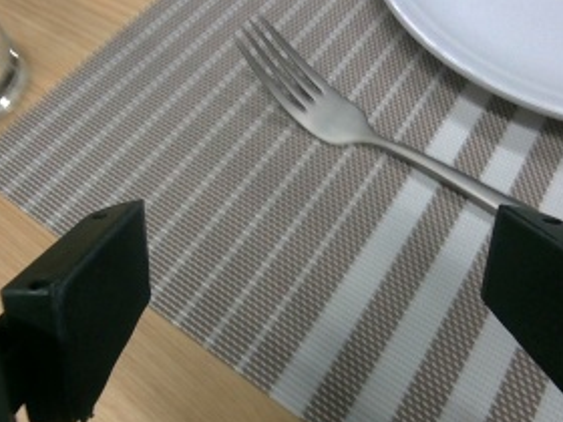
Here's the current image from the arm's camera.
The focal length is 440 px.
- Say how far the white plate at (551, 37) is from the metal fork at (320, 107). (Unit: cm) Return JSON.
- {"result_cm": 11.1}
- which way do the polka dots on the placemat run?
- no polka dots, it's striped
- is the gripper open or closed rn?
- open
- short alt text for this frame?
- Fork on striped placemat between gripper fingers
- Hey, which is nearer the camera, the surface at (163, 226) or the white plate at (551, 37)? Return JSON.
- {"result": "surface at (163, 226)"}
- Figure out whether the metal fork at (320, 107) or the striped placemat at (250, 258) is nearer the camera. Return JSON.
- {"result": "striped placemat"}
